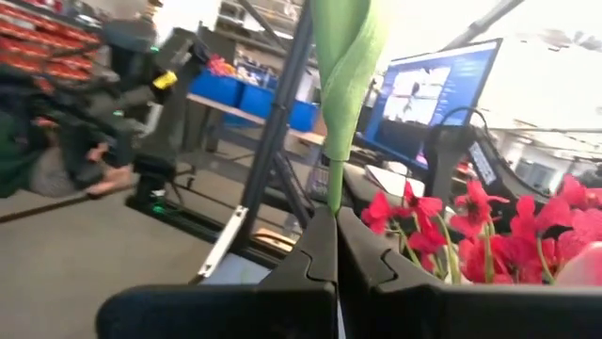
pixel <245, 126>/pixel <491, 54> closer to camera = Pixel <491, 54>
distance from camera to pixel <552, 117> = 361.2 centimetres
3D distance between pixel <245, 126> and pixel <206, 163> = 68.7 centimetres
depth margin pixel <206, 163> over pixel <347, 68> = 293.5 centimetres
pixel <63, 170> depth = 39.5 centimetres
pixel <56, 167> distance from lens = 39.4 centimetres
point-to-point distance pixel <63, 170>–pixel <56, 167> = 0.9 centimetres
